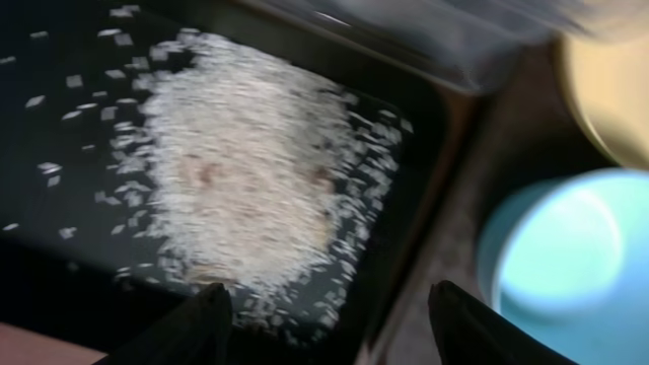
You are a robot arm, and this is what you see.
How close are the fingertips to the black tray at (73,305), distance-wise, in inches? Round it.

about 8 in

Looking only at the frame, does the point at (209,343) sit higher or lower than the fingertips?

lower

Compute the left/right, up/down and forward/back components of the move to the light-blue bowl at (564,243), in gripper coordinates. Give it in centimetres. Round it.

right: 15 cm, down: 5 cm and forward: 10 cm

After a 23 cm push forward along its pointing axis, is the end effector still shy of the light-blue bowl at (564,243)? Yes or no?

no

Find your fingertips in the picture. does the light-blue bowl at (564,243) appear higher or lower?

higher

